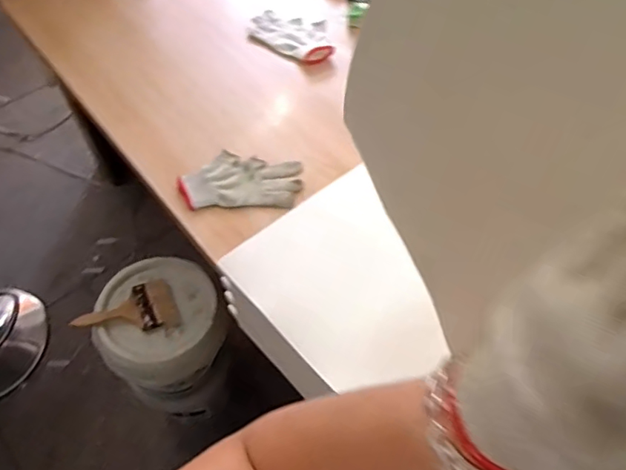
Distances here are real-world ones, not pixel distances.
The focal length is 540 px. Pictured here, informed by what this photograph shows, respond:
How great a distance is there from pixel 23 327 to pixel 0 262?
0.692 feet

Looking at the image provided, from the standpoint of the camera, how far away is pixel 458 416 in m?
0.24

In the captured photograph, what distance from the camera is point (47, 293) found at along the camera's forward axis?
5.310 ft

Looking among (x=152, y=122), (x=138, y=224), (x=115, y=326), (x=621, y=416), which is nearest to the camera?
(x=621, y=416)

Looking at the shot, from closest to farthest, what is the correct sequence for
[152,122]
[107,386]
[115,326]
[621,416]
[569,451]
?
[621,416] → [569,451] → [152,122] → [115,326] → [107,386]

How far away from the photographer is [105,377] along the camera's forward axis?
1506 mm

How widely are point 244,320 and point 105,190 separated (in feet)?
4.38

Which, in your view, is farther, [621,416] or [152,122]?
[152,122]

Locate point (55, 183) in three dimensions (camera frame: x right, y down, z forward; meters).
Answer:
(-0.875, -0.175, 1.830)

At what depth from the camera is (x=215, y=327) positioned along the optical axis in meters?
1.08

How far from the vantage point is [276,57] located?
1050 millimetres

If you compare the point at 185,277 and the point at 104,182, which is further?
the point at 104,182

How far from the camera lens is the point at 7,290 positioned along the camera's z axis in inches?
61.08

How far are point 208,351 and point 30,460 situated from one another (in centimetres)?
73.4

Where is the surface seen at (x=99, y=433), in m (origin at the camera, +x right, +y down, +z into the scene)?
(-0.585, 0.542, 1.463)

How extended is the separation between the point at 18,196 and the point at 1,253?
8.71 inches

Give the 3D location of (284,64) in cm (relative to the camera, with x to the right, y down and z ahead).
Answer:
(-5.5, -33.0, 104.1)

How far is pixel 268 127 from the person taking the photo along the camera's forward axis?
3.104 feet

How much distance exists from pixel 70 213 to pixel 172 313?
0.91m

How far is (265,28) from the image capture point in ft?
3.54

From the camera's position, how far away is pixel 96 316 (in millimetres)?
1076

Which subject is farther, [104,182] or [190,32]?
[104,182]

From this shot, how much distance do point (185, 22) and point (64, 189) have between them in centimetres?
94.9
